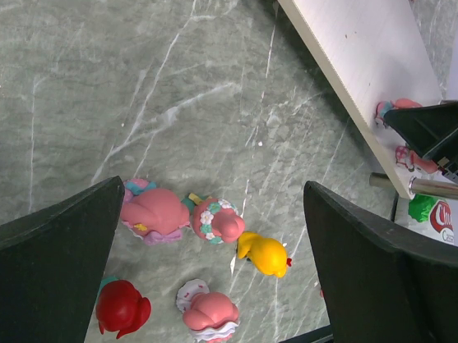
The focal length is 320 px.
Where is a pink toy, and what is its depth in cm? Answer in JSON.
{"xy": [210, 312], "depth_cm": 28.6}
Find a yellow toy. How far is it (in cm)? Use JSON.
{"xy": [266, 253], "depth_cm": 33.4}
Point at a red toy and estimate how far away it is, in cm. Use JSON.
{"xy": [123, 310], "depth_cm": 23.4}
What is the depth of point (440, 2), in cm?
68.9
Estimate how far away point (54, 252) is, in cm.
9.2
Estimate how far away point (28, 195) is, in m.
0.23
